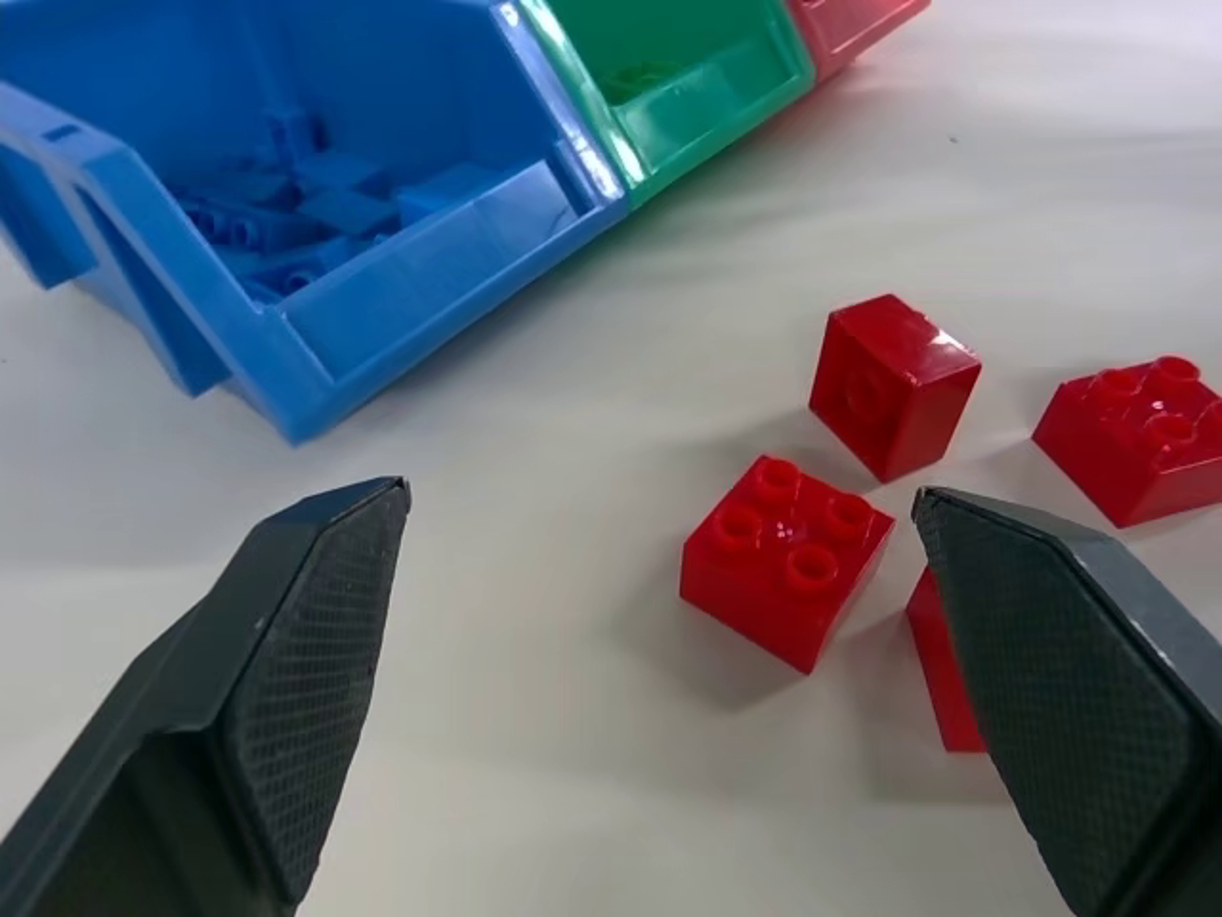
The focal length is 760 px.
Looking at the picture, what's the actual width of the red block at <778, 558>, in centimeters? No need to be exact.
3 cm.
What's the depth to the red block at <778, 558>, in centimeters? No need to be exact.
15 cm.
